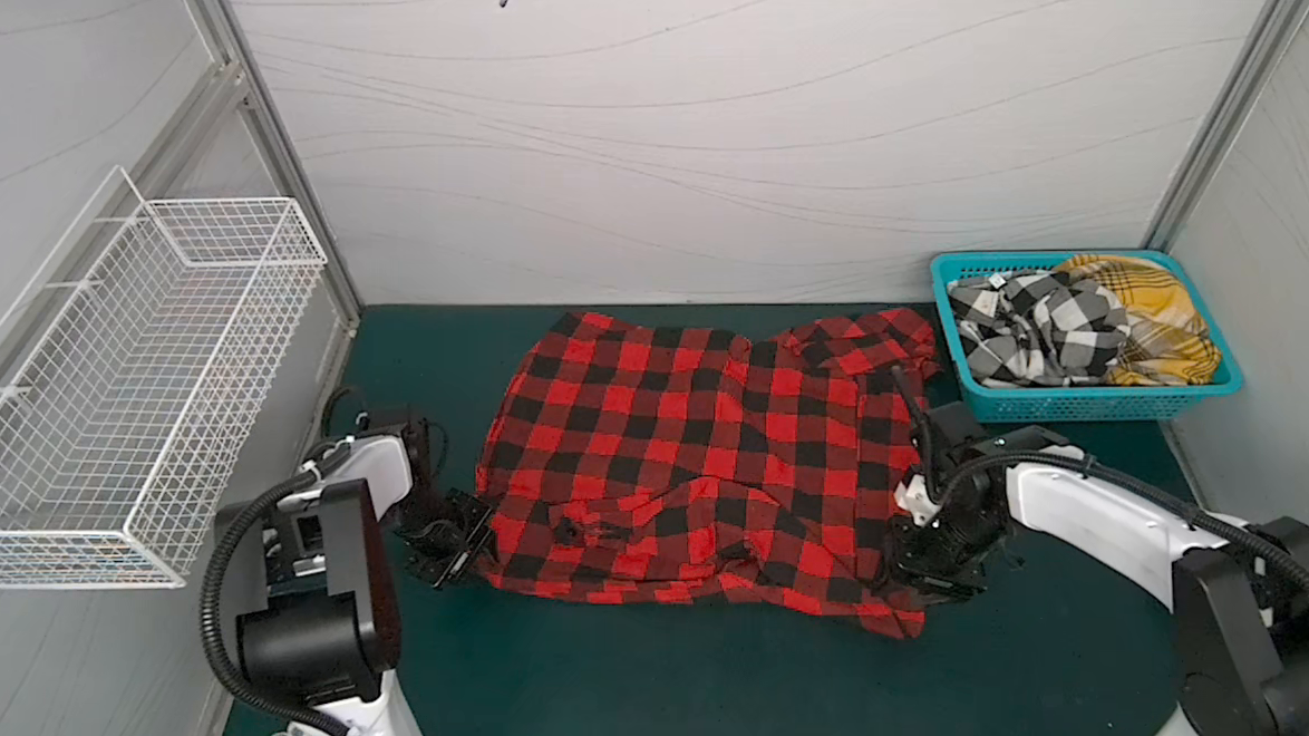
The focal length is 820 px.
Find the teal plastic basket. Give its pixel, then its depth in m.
(949, 269), 1.179 m
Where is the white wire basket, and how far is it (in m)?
(98, 425), 0.701 m
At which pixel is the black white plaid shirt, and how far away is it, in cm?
(1015, 328), 112.6 cm
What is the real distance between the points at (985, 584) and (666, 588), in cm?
34.3
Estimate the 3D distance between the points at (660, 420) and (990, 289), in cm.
50.6
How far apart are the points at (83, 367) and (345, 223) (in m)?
0.509
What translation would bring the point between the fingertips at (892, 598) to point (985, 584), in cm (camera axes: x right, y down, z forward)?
7.7, -3.4, -7.5
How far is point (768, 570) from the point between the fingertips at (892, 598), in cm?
13.9
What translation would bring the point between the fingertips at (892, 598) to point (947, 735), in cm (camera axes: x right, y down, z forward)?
4.5, 12.9, -5.1
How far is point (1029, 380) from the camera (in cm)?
108.2
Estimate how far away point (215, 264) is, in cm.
82.8
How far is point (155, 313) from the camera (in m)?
0.783
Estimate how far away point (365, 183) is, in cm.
109.9
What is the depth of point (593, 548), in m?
0.965
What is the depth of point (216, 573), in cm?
47.4
